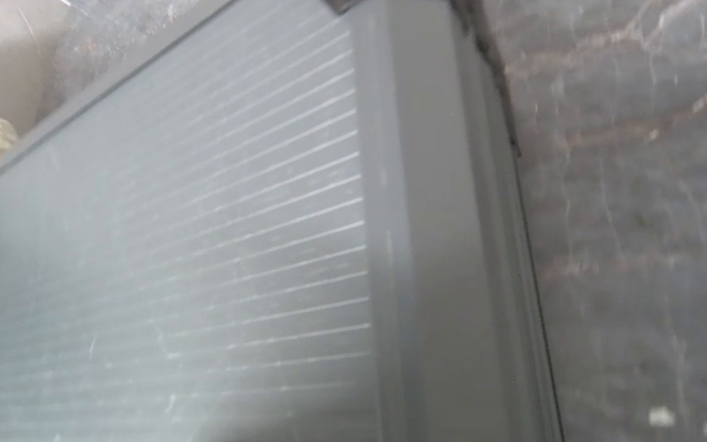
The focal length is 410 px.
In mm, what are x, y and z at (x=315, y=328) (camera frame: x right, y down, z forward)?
(-8, 21, 84)

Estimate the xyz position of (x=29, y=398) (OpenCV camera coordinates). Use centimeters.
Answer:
(-11.1, 5.8, 14.5)

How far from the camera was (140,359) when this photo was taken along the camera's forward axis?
116 mm

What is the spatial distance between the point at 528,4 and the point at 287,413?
0.638ft

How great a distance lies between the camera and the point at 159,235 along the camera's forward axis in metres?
0.126

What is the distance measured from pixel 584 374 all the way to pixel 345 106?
12.1 centimetres

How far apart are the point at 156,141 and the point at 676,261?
0.178 meters

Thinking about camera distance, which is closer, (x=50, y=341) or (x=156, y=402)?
(x=156, y=402)

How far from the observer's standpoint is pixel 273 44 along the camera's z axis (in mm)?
118

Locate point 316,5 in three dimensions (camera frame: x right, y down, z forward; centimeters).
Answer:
(-0.9, -5.0, 11.2)

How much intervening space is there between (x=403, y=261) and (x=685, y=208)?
0.124m

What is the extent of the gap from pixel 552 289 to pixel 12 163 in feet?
0.811

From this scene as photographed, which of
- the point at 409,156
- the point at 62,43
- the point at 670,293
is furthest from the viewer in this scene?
the point at 62,43

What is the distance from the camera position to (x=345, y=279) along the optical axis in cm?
8.3

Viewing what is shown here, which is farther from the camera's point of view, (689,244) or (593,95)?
(593,95)

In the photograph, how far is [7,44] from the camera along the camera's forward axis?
1.840 ft

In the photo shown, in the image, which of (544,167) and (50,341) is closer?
(50,341)

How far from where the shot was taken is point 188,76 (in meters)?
0.139

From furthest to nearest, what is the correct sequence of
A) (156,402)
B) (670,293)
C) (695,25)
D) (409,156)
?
(695,25)
(670,293)
(156,402)
(409,156)

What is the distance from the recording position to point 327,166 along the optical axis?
3.76 inches

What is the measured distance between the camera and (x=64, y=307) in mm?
147

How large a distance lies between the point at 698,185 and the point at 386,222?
0.128 m

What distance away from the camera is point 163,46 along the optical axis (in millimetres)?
152
